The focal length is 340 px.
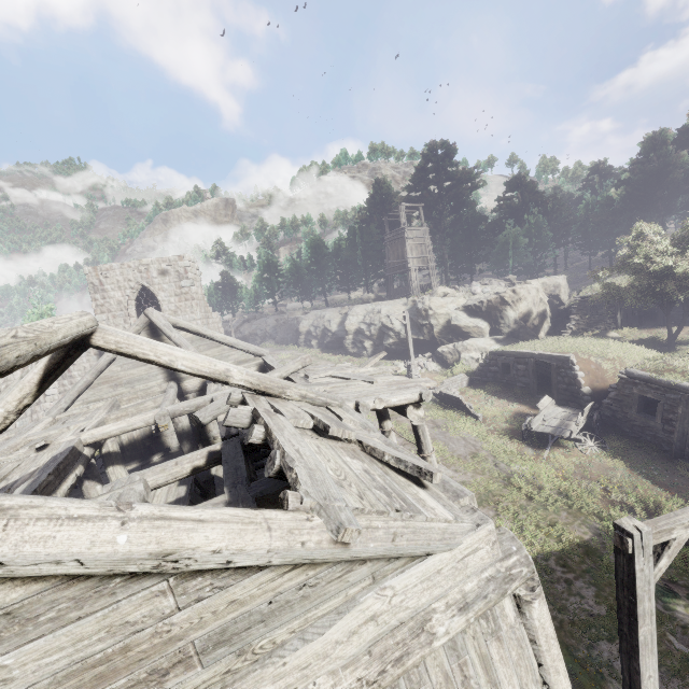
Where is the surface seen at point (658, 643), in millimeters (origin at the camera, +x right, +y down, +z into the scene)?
(6494, 6182, 7129)

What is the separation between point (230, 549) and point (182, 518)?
41 centimetres

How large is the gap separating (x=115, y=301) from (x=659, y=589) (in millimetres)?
26482

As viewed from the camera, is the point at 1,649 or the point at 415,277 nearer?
the point at 1,649

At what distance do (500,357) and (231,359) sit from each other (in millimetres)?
15362

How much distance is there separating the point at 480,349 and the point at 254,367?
16380 mm

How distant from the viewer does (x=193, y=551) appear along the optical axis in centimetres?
233

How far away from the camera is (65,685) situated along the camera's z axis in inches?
89.1

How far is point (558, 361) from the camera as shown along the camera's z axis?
17234 millimetres

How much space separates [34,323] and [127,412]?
356 inches

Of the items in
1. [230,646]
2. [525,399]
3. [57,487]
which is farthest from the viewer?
[525,399]

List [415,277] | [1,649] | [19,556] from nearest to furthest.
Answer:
[19,556] < [1,649] < [415,277]

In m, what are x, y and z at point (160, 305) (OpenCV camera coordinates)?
(-11.44, -2.45, 21.47)

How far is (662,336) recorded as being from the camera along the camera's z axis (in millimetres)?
21453

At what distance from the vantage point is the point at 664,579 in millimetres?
8352

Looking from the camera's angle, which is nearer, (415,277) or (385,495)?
(385,495)

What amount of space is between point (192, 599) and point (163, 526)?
686 mm

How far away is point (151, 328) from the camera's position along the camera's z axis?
47.6 ft

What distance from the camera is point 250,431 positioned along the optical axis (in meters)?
4.62

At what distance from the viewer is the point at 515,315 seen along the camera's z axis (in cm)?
2508

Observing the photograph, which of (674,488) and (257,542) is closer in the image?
(257,542)

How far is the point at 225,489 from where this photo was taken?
5441 millimetres

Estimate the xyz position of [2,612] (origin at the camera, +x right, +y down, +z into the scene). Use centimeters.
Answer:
(-203, 159, 204)
